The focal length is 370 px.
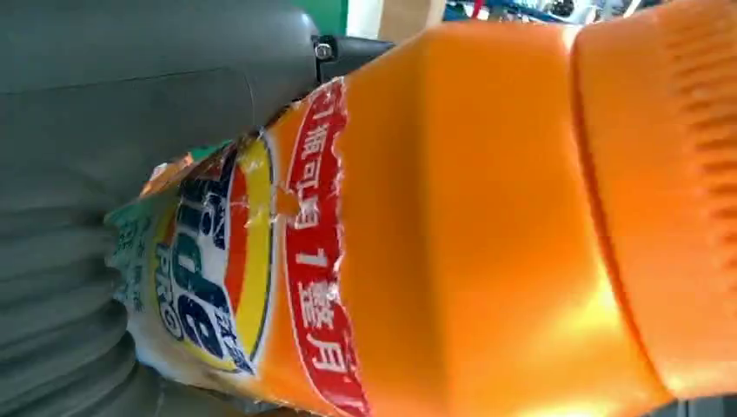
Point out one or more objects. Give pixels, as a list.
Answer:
- grey palm (104, 104)

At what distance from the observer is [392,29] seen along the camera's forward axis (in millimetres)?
906

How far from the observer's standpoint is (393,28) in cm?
90.4
